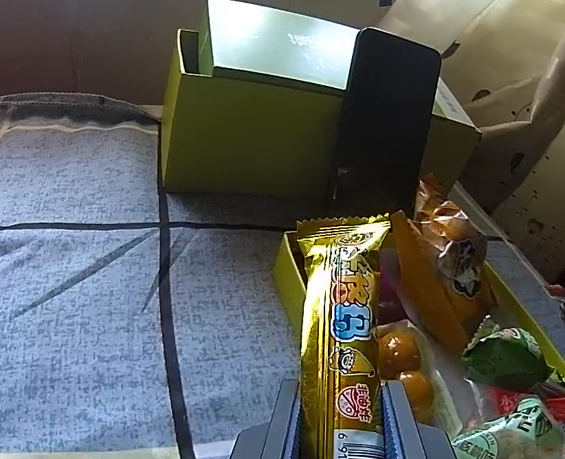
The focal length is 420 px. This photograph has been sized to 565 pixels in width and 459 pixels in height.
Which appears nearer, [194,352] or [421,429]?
[421,429]

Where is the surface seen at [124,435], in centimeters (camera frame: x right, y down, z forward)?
(-7.2, 8.7, 16.0)

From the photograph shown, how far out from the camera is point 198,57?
0.342 metres

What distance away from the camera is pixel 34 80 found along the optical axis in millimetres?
479

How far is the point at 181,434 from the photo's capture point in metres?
0.168

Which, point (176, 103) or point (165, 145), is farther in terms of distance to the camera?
point (165, 145)

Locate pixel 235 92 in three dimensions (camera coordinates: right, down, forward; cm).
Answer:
(-3.4, -9.6, 28.4)

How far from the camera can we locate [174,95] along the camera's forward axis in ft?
0.968

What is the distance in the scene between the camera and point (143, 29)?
491mm

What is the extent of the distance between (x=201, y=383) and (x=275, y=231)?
138 millimetres

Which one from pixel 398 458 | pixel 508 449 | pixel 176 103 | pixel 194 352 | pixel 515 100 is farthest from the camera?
pixel 515 100

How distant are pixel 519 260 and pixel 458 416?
242 mm

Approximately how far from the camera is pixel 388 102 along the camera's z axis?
0.306m

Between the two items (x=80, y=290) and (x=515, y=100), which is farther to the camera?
(x=515, y=100)

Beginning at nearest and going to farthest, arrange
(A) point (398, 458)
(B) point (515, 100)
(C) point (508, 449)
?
(A) point (398, 458) < (C) point (508, 449) < (B) point (515, 100)

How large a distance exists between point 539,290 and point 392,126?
0.659ft

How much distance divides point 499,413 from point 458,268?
8.9 centimetres

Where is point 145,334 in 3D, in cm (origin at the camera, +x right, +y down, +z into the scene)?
(-7.3, 5.2, 20.8)

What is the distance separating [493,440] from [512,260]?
0.277 metres

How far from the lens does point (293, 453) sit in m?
0.085

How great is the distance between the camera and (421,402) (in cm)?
18.7

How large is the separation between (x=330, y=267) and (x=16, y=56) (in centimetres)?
54.7

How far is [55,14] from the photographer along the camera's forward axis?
43.8 cm
